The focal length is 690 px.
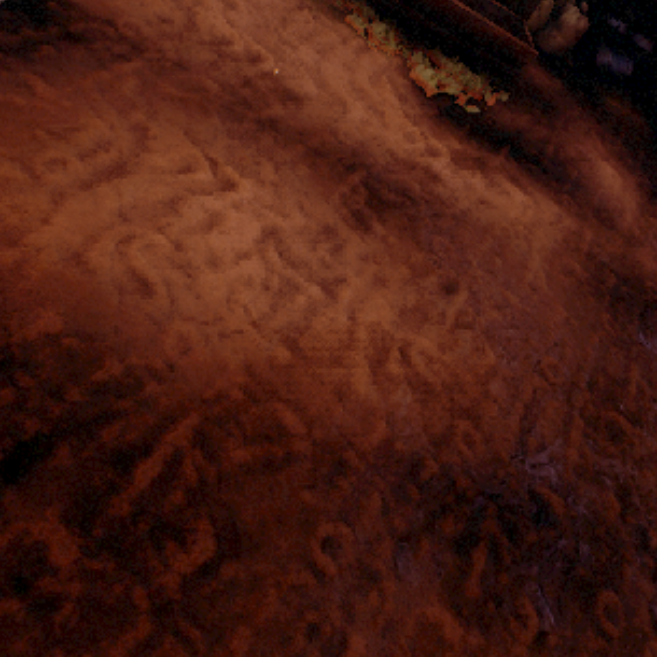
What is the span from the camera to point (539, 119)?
6.47 m

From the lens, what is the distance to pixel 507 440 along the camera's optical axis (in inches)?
134

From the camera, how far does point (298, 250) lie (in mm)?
3511

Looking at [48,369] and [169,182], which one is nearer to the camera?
[48,369]

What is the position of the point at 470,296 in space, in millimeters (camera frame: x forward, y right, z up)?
(4013, 851, 195)

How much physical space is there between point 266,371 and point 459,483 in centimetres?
100

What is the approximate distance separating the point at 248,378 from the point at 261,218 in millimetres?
1019

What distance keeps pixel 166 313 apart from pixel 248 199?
94 centimetres

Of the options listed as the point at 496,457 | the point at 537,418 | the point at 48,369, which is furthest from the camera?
the point at 537,418

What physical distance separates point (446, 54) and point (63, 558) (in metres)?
5.41

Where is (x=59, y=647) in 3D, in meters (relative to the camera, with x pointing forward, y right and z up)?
(2.00, -0.73, -0.88)

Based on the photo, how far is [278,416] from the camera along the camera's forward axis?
2830mm

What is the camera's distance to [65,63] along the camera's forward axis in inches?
140

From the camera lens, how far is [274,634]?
2.29 metres

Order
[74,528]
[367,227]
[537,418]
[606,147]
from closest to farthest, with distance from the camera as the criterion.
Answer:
[74,528] < [537,418] < [367,227] < [606,147]

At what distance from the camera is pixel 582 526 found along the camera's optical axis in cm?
329

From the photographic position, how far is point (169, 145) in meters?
3.52

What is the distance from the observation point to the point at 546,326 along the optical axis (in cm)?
422

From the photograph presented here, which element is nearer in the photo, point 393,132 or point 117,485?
point 117,485

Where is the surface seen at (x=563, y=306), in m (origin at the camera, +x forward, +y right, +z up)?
(4.50, 1.59, 0.15)

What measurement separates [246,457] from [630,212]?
496cm

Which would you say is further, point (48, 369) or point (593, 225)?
point (593, 225)

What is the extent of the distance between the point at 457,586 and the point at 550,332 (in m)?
1.98
